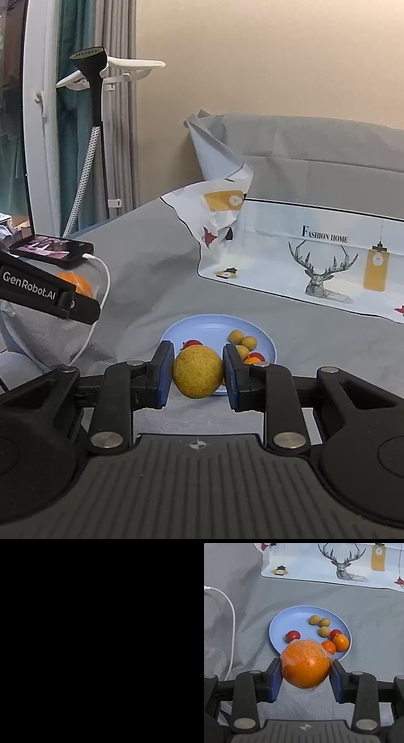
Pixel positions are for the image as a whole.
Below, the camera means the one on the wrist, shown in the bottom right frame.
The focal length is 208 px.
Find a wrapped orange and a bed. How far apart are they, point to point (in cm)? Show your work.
Wrapped orange: at (306, 666), depth ≈ 12.5 cm
Bed: at (396, 627), depth ≈ 56.4 cm
Gap in the image plane ≈ 26.2 cm
Depth gap = 56.4 - 12.5 = 43.9 cm
Distance = √(gap in the image plane² + depth gap²) = √(26.2² + 43.9²) = 51.1 cm
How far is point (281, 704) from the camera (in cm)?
35.5
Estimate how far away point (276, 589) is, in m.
0.635
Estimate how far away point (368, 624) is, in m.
0.563
